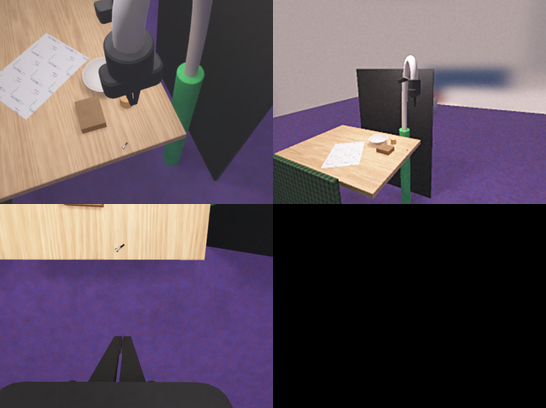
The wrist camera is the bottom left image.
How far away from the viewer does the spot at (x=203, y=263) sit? Around 120.7 centimeters.
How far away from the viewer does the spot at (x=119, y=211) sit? Around 41.6 centimeters.
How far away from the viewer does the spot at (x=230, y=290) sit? Around 126.4 centimeters.
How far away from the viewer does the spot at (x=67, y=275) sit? Around 121.1 centimeters.
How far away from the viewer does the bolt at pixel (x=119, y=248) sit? Around 43.2 centimeters.
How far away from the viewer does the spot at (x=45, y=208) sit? Around 41.0 centimeters.
